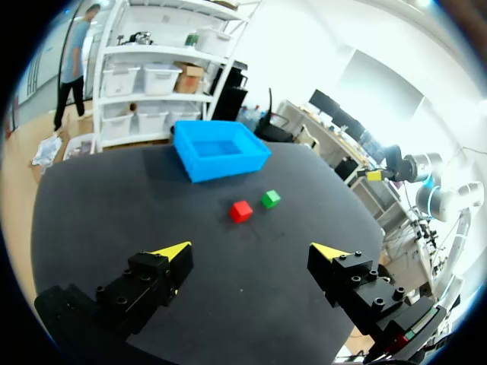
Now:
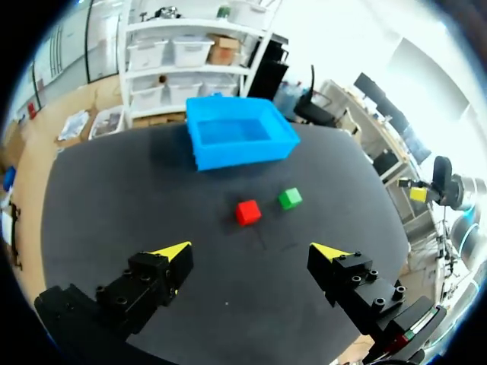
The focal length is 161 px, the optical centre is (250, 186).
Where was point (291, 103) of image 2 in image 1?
[251, 127]
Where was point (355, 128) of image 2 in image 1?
[313, 142]
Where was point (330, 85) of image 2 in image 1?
[286, 105]
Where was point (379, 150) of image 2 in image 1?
[338, 160]
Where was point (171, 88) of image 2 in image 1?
[140, 117]
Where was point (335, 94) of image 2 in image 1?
[292, 113]
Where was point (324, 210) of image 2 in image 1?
[299, 206]
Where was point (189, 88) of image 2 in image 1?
[157, 117]
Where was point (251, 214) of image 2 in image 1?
[245, 211]
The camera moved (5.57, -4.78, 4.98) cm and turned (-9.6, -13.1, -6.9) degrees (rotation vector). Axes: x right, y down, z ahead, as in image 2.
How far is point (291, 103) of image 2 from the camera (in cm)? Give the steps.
Match in image 1: (251, 127)
Lens distortion: too large to triangulate
Depth by eye ≈ 179.9 cm
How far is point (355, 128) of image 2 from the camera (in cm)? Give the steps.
Match in image 1: (313, 142)
Lens distortion: too large to triangulate
Depth by eye ≈ 119.0 cm
